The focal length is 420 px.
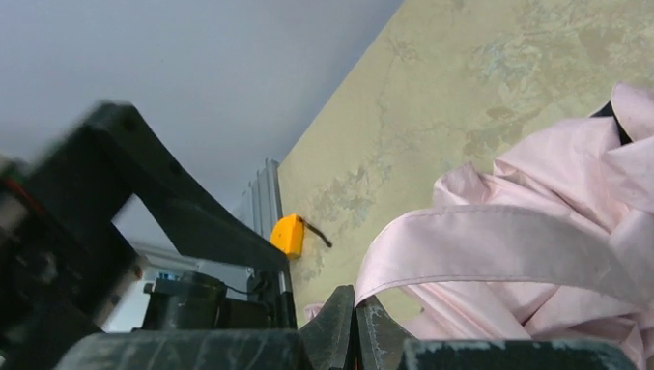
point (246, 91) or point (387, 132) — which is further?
point (246, 91)

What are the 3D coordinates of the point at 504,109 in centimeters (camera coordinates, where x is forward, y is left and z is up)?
(34.7, -15.2, 6.5)

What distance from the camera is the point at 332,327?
0.311 feet

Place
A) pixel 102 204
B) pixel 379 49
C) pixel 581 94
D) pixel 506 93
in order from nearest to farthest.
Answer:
pixel 102 204 < pixel 581 94 < pixel 506 93 < pixel 379 49

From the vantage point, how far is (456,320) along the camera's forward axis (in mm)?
214

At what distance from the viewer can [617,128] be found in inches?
9.05

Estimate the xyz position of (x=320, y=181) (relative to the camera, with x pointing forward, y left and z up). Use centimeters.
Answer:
(57.9, 0.8, 0.5)

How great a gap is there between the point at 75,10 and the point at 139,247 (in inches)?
16.95

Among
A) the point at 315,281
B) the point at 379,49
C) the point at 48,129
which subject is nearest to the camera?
the point at 315,281

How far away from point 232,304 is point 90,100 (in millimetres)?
356

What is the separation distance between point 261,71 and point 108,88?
8.26 inches

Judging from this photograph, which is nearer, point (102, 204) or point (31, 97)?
point (102, 204)

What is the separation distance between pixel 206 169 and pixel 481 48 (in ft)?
1.646

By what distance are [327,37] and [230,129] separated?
21.4 cm

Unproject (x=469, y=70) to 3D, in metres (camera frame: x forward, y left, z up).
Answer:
(0.400, -0.140, 0.113)

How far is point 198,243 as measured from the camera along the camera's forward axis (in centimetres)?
24.8

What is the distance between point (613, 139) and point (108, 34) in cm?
57.4

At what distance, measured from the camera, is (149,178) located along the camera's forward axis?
8.61 inches

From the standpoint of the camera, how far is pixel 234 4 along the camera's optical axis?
54.8cm

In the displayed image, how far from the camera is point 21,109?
1.985 ft

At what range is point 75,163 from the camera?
20.3cm

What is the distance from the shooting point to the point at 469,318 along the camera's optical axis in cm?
21.1

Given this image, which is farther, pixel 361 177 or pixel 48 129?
pixel 48 129
